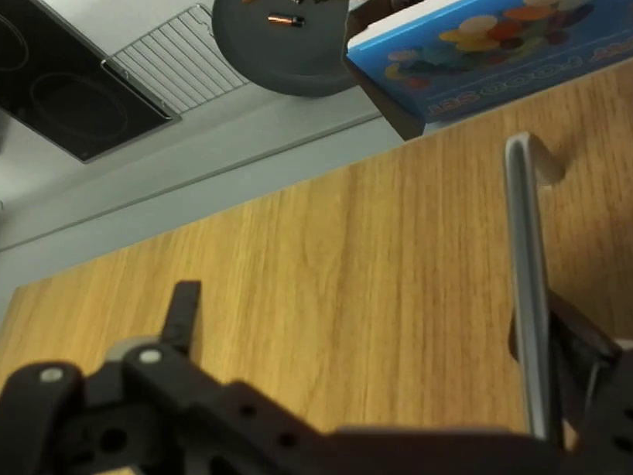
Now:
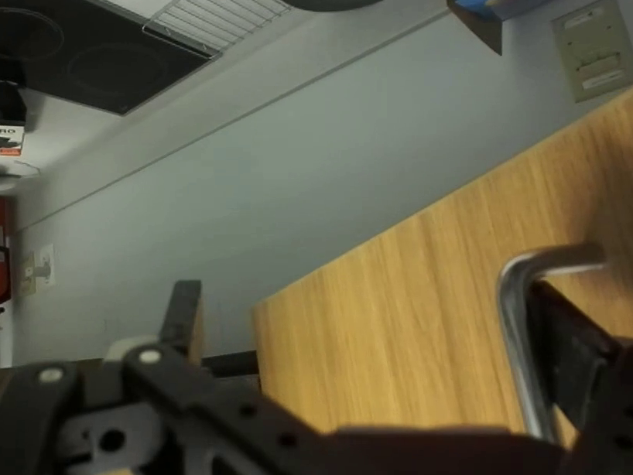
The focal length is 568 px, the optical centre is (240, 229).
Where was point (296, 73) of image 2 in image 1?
[242, 150]
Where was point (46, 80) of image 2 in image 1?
[13, 99]
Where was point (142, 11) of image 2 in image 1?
[102, 44]
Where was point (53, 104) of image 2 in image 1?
[17, 130]
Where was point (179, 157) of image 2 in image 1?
[119, 213]
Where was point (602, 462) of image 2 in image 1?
on the gripper
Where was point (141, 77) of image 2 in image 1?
[101, 122]
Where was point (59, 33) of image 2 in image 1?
[23, 47]
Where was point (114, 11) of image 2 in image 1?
[76, 37]
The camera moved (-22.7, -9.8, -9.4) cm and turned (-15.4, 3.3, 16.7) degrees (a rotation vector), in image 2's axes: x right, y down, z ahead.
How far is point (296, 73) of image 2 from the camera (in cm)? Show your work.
Match in image 1: (242, 150)
Lens distortion: small
Corrected for the turn = (242, 150) rotated by (15.4, -3.3, -16.7) degrees = (160, -6)
Disparity in x = 160 - 296 = -136 px
Pixels from centre = 160 - 240 = -80 px
Depth = (focal length · move right - pixels from centre · move ahead) / disparity = (568 · (-22.7) - (-80) · (-9.4)) / (-136) = (-12893.6 - 752) / (-136) = -13645.6 / (-136) = 100.3 cm
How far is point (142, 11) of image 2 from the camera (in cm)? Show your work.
Match in image 1: (102, 44)
Lens distortion: small
Corrected for the turn = (102, 44) rotated by (15.4, -3.3, -16.7) degrees = (-32, -86)
Disparity in x = -32 - 142 = -174 px
Pixels from centre = -32 - 240 = -272 px
Depth = (focal length · move right - pixels from centre · move ahead) / disparity = (568 · (-22.7) - (-272) · (-9.4)) / (-174) = (-12893.6 - 2556.8) / (-174) = -15450.4 / (-174) = 88.8 cm
